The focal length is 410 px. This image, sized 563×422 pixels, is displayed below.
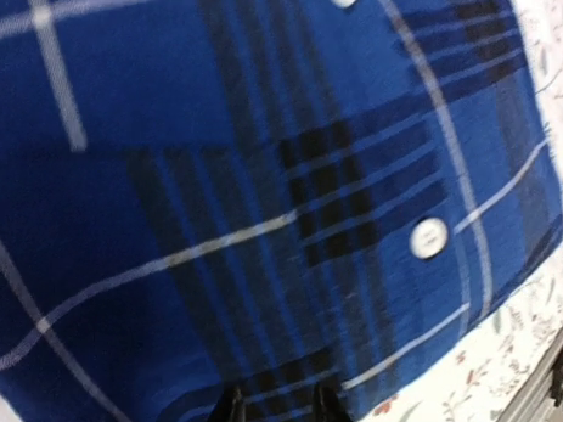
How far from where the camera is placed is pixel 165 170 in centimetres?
10.2

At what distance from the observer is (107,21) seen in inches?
3.54

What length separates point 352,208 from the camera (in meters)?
0.124

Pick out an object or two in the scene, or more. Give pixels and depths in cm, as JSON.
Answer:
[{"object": "plaid cloth", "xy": [259, 151], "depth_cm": 11.0}]

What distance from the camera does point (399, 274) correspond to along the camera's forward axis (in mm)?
137

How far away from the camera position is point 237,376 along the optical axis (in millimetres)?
116

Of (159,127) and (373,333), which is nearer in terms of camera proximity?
(159,127)

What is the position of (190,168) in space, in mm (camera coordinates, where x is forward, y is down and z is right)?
(104, -11, -23)

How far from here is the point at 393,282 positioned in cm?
13.6

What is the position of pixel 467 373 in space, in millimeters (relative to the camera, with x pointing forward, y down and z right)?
(239, 107, 121)

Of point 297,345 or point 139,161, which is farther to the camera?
point 297,345

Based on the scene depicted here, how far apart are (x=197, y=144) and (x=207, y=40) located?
0.090 ft

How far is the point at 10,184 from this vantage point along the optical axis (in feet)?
0.277

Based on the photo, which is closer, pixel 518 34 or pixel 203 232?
pixel 203 232

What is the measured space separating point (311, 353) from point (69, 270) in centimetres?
7.4

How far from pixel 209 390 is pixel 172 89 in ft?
0.282

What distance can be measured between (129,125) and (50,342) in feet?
0.195

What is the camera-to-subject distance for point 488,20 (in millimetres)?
163
